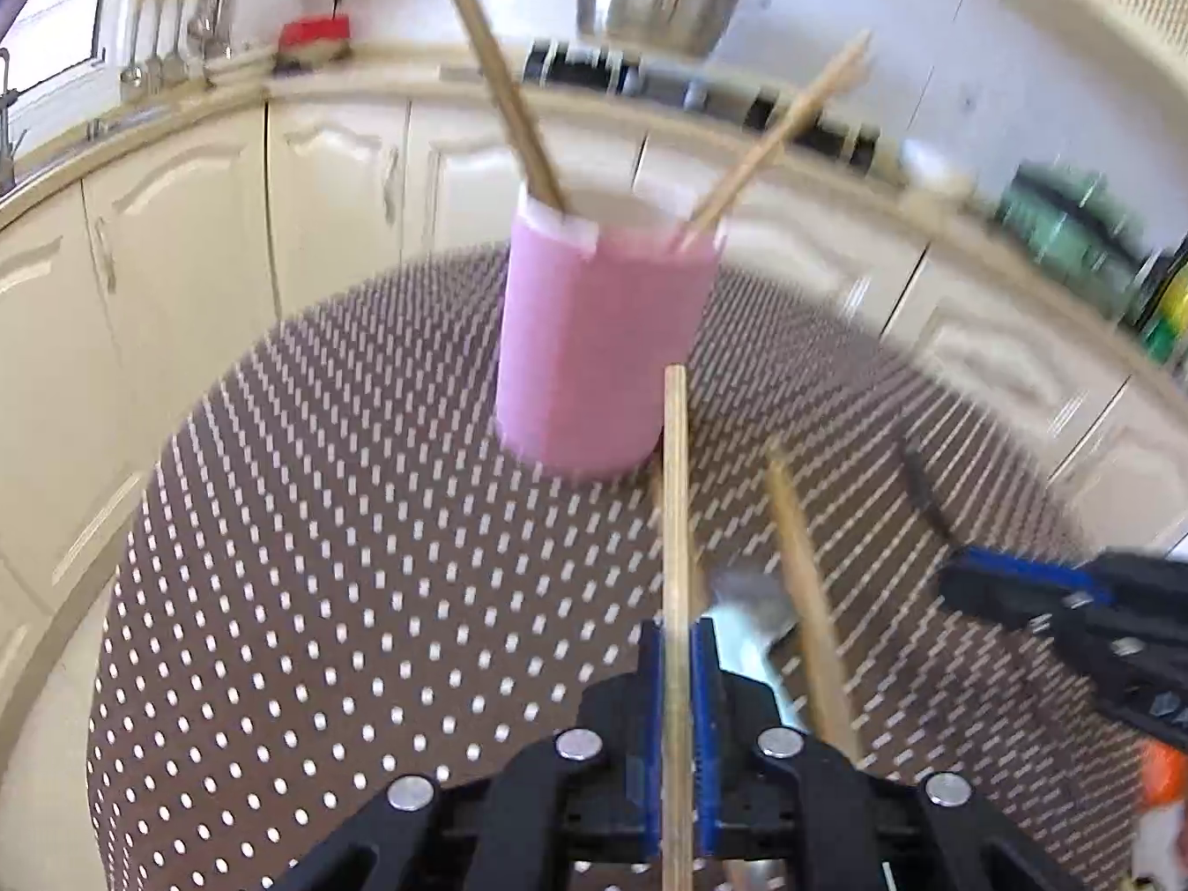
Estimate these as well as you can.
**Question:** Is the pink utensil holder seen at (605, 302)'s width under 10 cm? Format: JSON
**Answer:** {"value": true}

